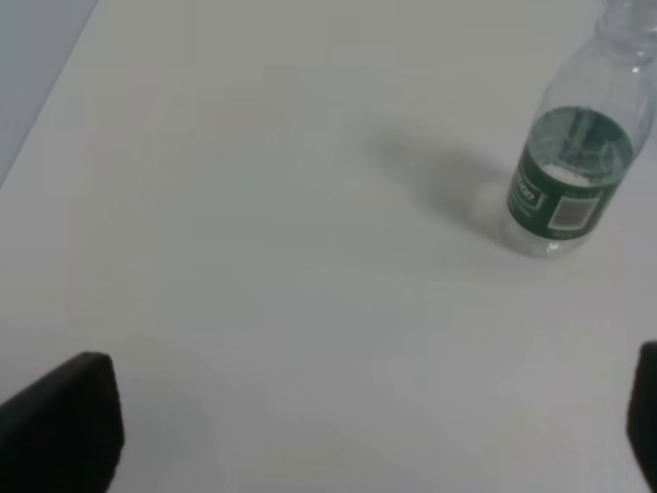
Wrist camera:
Of point <75, 106> and point <210, 312>, nearest the camera position is point <210, 312>.
A string stretched from point <21, 404> to point <418, 448> would measure 11 inches.
The depth of point <126, 321> is 16 inches.
From the viewpoint of this photo, point <418, 448> is 14 inches away.
From the lens, point <21, 404> is about 4 inches away.
